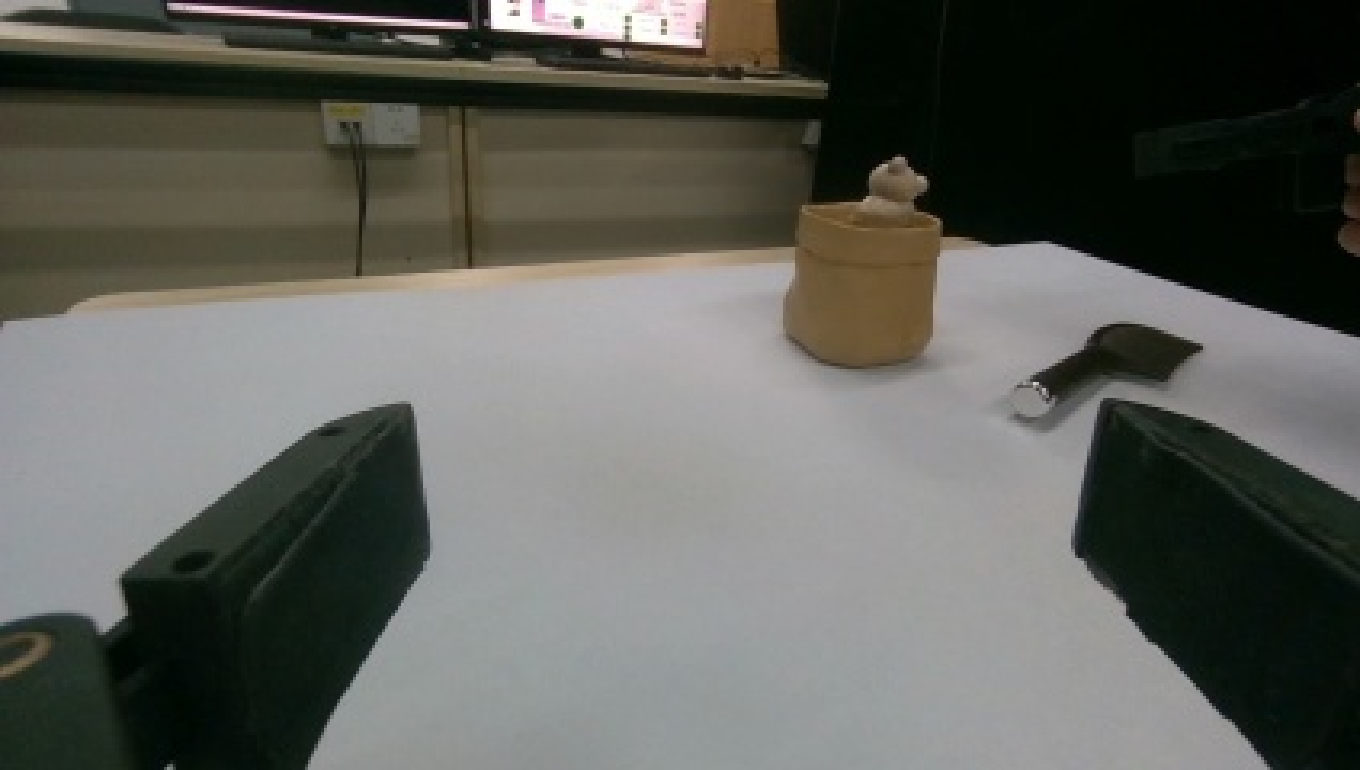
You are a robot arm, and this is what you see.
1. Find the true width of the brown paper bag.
Maybe 7.7 cm.
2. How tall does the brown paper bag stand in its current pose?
I'd say 7.6 cm.
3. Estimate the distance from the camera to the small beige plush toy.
The depth is 38.7 cm.
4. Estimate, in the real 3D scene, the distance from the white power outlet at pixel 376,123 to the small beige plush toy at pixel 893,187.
Estimated: 121.1 cm.
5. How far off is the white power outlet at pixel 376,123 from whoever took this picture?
The depth is 130.4 cm.
